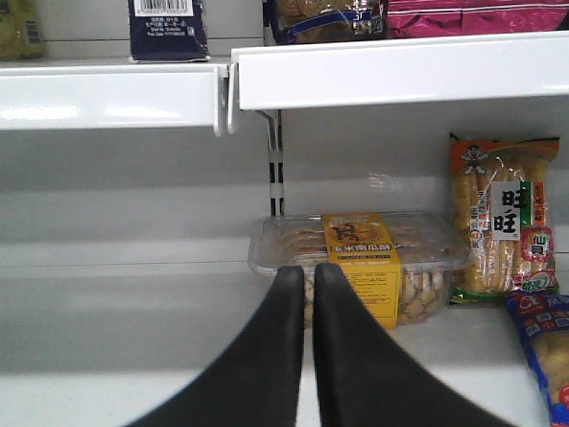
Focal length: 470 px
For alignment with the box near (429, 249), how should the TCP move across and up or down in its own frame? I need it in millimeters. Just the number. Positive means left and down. -135, 180
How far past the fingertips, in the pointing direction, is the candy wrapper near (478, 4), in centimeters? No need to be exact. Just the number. 24
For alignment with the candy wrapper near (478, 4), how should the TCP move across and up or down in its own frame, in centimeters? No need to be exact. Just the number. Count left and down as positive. -12, -7
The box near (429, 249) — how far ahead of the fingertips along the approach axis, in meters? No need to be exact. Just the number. 0.35
